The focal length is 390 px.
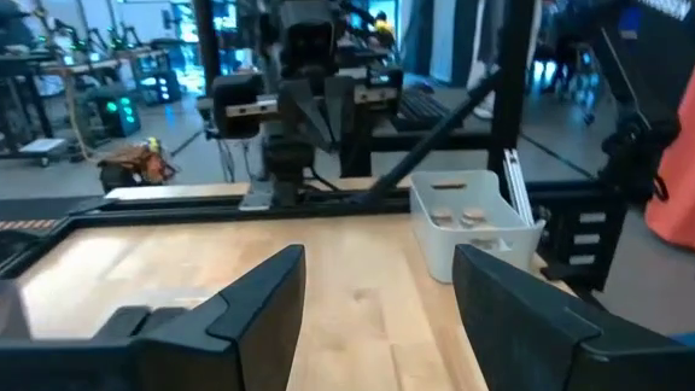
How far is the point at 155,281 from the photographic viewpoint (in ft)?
1.68

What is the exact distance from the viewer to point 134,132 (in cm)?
420.3

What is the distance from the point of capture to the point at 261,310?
0.07m

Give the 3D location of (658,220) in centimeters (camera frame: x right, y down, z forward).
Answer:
(167.8, 13.4, 211.3)

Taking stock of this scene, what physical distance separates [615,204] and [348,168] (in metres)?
0.52

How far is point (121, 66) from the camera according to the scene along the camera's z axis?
4.29 meters

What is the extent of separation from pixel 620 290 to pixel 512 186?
5.099 feet

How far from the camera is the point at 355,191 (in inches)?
28.46

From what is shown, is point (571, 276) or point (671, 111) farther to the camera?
point (671, 111)

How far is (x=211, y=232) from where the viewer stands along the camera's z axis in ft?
2.07

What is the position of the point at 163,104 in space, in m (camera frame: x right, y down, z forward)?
(-2.162, -1.069, 4.553)

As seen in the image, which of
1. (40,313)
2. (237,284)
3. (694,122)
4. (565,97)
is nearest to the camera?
(237,284)

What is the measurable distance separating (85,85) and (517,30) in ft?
15.53

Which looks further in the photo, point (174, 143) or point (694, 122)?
point (174, 143)

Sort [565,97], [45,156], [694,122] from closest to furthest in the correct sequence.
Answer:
1. [694,122]
2. [45,156]
3. [565,97]

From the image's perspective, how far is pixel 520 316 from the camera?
7.2 cm

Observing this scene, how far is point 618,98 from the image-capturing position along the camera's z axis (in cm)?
65.5

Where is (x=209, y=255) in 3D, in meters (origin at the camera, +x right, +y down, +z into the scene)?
(-0.202, 0.088, 0.568)

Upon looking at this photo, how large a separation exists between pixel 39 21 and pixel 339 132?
4.90 meters

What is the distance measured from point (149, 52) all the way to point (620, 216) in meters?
4.91

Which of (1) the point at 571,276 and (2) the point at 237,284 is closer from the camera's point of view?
(2) the point at 237,284

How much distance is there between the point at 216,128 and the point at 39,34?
479.3 centimetres

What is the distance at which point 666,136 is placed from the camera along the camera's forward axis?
62.8cm
